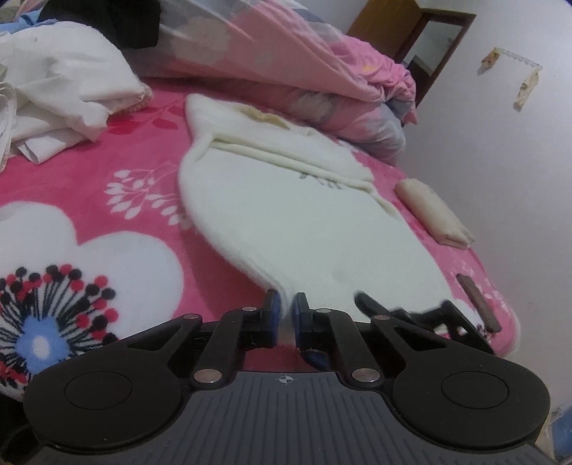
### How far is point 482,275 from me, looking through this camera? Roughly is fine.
approximately 0.63 meters

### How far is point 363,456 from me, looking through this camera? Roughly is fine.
approximately 0.04 meters

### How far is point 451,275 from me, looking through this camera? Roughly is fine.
approximately 0.49 meters

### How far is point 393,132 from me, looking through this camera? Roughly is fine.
approximately 0.88 meters

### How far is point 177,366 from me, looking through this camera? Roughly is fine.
approximately 0.07 meters

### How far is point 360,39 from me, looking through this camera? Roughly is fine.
approximately 1.86 meters

